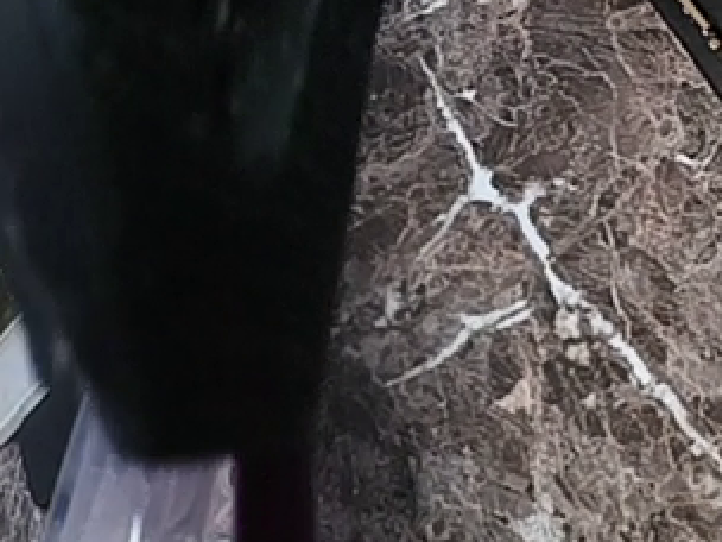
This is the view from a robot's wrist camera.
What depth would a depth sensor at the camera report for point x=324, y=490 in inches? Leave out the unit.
13.2

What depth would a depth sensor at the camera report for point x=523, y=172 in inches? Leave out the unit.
14.1

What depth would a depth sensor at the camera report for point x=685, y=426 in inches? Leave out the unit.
10.5

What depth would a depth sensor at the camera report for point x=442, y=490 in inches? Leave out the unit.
12.1

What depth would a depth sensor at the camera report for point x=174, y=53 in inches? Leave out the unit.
1.5

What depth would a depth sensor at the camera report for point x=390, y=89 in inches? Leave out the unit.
17.0

